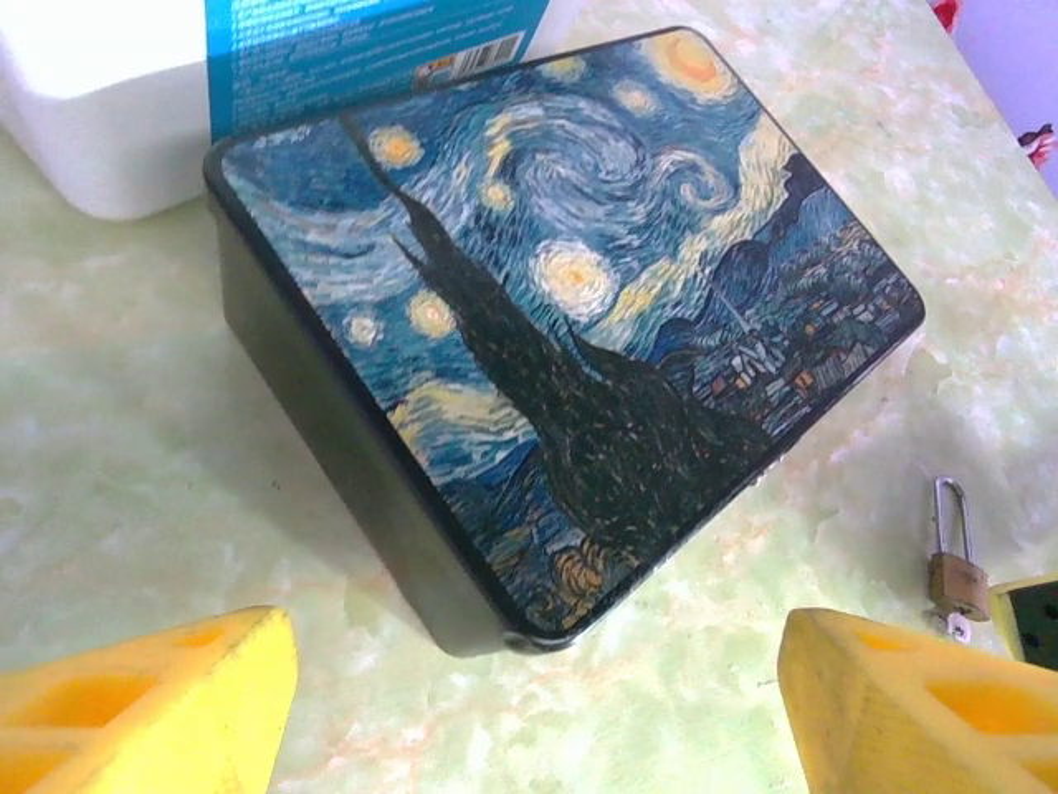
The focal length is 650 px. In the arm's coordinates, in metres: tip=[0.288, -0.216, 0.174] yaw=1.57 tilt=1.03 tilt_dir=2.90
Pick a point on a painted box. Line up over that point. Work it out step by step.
Painted box: at (549, 298)
Where the gripper would land: (370, 670)
Gap right in the picture ~ 0.031 m
Gap up in the picture ~ 0.109 m
Picture right, in the arm's axes = (cos(yaw), sin(yaw)) = (cos(1.57), sin(1.57)) = (0.001, 1.000)
Picture up, in the arm's axes = (-sin(yaw), cos(yaw)) = (-1.000, 0.001)
Move = gap right * picture right + gap up * picture up = 0.031 * (0.001, 1.000) + 0.109 * (-1.000, 0.001) = (-0.109, 0.031) m
New position = tip + move = (0.288, -0.216) + (-0.109, 0.031) = (0.179, -0.185) m
Distance to move = sqrt((-0.109)**2 + 0.031**2) = 0.113 m
Lined up to begin with (within 0.02 m)? 0.113 >= 0.02, so no
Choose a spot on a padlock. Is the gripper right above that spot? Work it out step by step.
Padlock: at (956, 579)
Where the gripper would land: (370, 670)
Gap right in the picture ~ 0.288 m
Gap up in the picture ~ 0.055 m
Picture right, in the arm's axes = (cos(yaw), sin(yaw)) = (cos(1.57), sin(1.57)) = (0.001, 1.000)
Picture up, in the arm's axes = (-sin(yaw), cos(yaw)) = (-1.000, 0.001)
Move = gap right * picture right + gap up * picture up = 0.288 * (0.001, 1.000) + 0.055 * (-1.000, 0.001) = (-0.055, 0.288) m
New position = tip + move = (0.288, -0.216) + (-0.055, 0.288) = (0.233, 0.072) m
Distance to move = sqrt((-0.055)**2 + 0.288**2) = 0.293 m
Lined up (within 0.02 m)? 0.293 >= 0.02, so no
